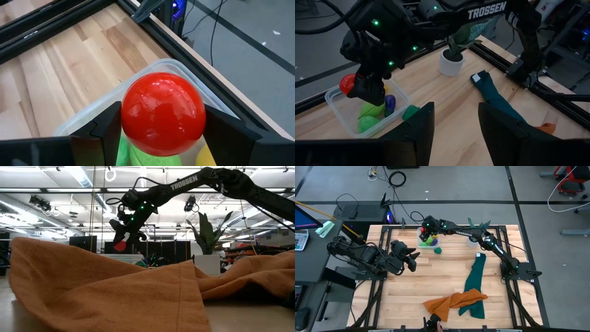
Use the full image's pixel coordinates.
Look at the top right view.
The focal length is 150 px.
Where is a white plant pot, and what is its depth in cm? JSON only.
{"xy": [450, 63], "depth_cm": 57.0}
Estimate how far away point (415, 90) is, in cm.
53.7
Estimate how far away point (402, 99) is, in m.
0.50
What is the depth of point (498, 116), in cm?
8.0
